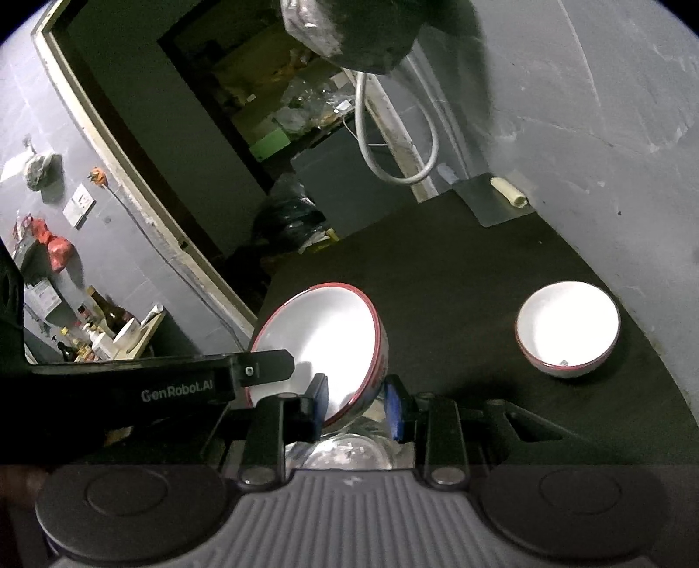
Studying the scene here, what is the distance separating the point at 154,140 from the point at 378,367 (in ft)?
7.04

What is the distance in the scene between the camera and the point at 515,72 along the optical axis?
0.23 meters

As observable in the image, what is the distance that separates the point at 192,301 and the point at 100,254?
0.42 meters

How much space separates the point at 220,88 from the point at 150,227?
139.7 centimetres

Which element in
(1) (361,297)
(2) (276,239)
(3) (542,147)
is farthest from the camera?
(2) (276,239)

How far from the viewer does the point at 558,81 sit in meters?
0.17

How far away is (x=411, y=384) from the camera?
0.30 m

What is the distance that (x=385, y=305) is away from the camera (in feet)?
1.35

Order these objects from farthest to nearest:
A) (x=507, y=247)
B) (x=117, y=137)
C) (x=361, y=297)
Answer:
(x=117, y=137), (x=507, y=247), (x=361, y=297)

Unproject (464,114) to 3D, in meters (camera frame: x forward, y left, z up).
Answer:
(0.486, -0.193, 0.334)

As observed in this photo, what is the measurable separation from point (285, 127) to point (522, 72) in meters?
1.88

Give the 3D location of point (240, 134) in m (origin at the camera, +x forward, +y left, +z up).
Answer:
(1.843, 0.764, 1.109)

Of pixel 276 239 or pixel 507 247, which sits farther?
pixel 276 239

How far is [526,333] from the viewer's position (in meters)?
0.23

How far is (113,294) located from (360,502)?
134.8 cm

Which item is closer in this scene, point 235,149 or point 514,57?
point 514,57

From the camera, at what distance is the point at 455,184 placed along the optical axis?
1.794 ft

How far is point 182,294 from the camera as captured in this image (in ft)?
3.35

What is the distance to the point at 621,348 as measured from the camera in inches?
7.91

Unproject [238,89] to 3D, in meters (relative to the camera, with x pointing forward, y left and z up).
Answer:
(1.660, 0.758, 1.366)

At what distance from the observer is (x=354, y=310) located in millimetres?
175

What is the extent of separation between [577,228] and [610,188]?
0.10 m
